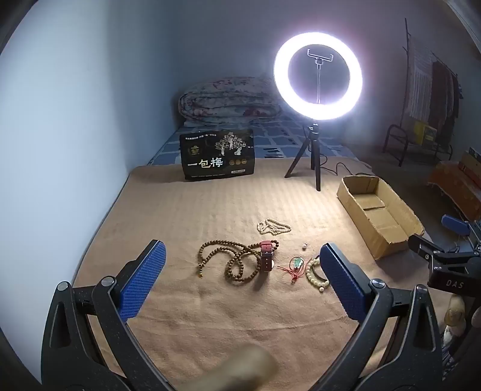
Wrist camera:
The real width of the black printed bag is roughly 6.0 inches.
The black printed bag at pixel (218, 155) and the folded quilt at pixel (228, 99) sit about 28.9 inches from each other.
In camera coordinates, the folded quilt has a depth of 44.4 inches.
Physically, the black printed bag is about 9.3 inches in length.
The camera's distance to the red-strapped watch comes out to 11.9 inches.
The distance from the tan blanket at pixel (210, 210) to the red-strapped watch at pixel (266, 255) is 8.8 inches.
